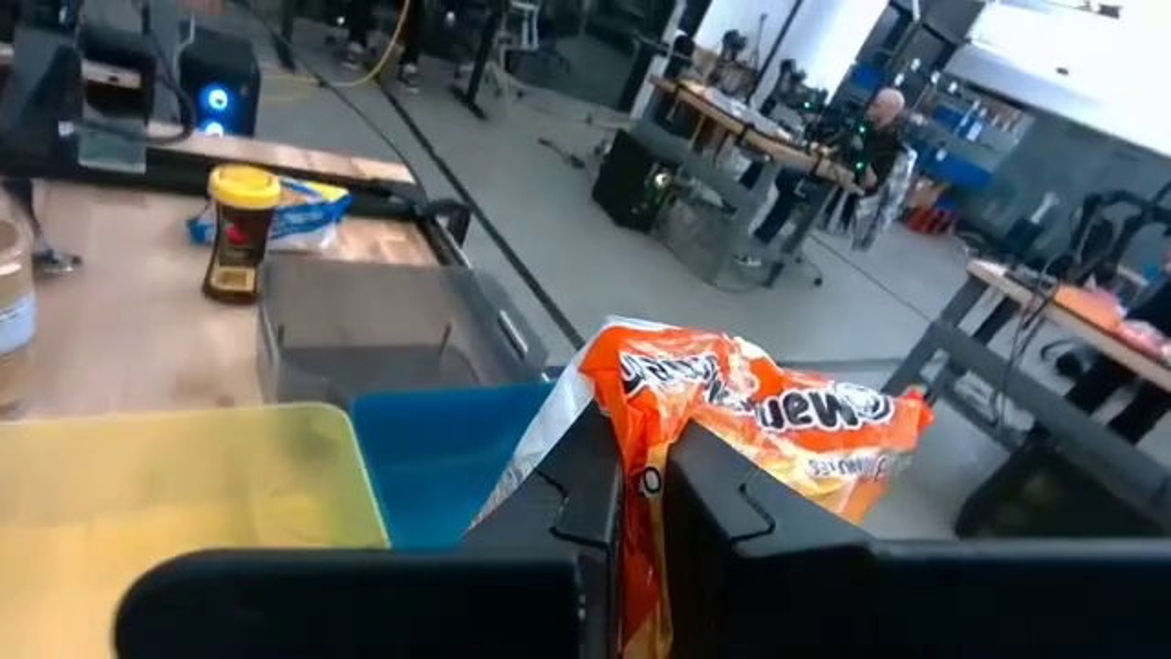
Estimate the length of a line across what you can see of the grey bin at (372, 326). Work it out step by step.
Physical size ≈ 20.7 cm
Edges: (258, 327), (541, 346)
Apparent size = sqrt((541 - 258)^2 + (346 - 327)^2) = 284 px
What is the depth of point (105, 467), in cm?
30.7
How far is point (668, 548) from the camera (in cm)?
8.2
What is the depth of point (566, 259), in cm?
310.5
